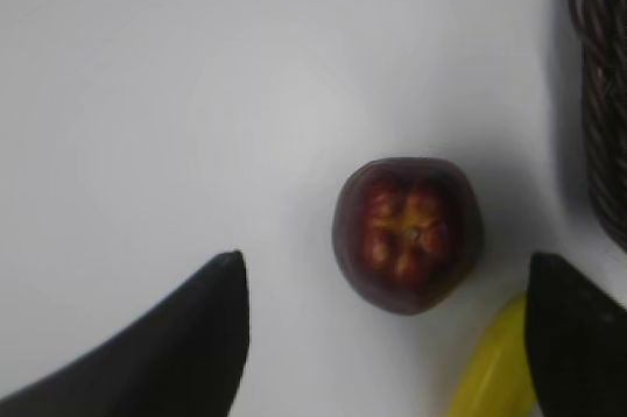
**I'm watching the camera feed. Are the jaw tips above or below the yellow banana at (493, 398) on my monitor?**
The jaw tips appear above the yellow banana at (493, 398) in the photo.

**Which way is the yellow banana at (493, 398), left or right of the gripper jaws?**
To line up with the yellow banana at (493, 398), the gripper must shift right.

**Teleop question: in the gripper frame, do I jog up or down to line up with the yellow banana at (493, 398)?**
In the gripper frame, pointing straight at the yellow banana at (493, 398) requires the gripper to move down.

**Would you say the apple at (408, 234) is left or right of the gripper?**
For alignment with the apple at (408, 234), the direction of travel is right.

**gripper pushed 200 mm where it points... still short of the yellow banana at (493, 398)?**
no

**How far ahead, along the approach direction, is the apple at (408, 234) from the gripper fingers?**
For the fingertips to be even with the apple at (408, 234), the arm must advance 4.0 in.

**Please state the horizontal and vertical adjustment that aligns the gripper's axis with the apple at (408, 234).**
The alignment correction needed for the apple at (408, 234) in the gripper's own frame is 0.4 in right and 1.7 in down.

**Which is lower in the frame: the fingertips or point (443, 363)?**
In the frame, point (443, 363) appears lower than the fingertips.

